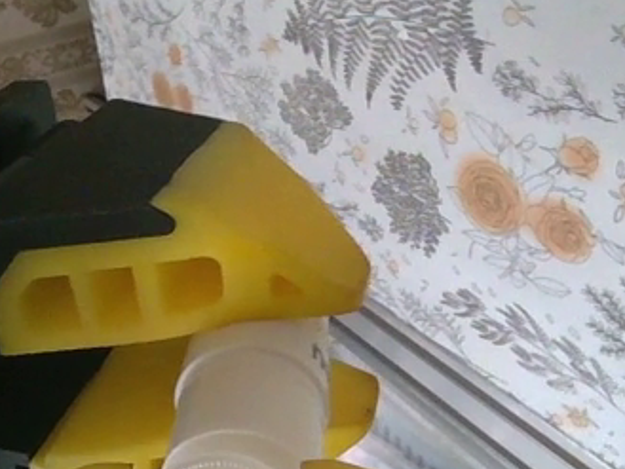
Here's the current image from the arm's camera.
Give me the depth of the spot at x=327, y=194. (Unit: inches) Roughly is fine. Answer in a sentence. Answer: The spot at x=327, y=194 has a depth from the camera of 19 inches.
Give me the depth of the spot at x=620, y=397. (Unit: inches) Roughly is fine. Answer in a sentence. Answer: The spot at x=620, y=397 has a depth from the camera of 14 inches.
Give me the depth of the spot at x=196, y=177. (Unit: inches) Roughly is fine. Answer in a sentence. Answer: The spot at x=196, y=177 has a depth from the camera of 5 inches.
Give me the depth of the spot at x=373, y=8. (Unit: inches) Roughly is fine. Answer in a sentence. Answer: The spot at x=373, y=8 has a depth from the camera of 15 inches.
